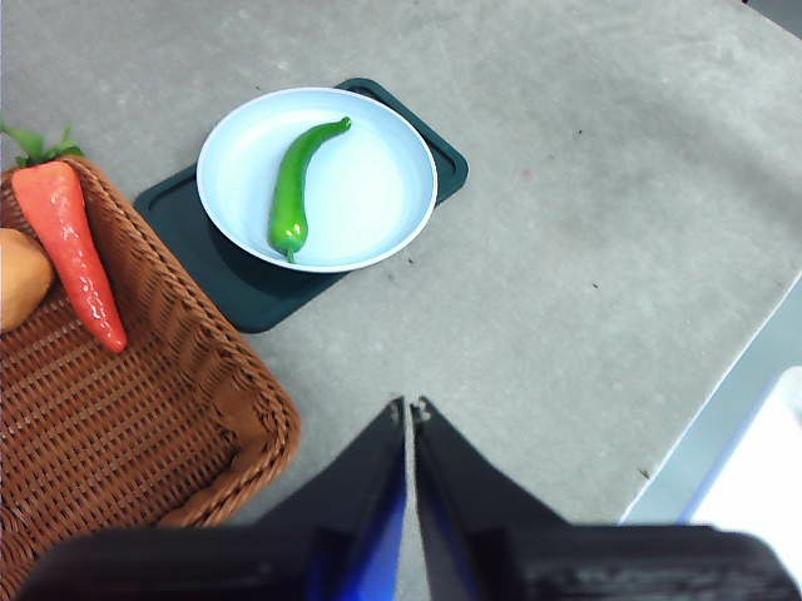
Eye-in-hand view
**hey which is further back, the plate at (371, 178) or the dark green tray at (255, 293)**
The plate

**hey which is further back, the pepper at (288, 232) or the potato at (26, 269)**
The pepper

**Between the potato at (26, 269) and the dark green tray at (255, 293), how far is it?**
15.0 centimetres

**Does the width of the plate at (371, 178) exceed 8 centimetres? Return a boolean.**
True

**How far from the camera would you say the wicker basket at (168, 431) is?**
38.3 centimetres

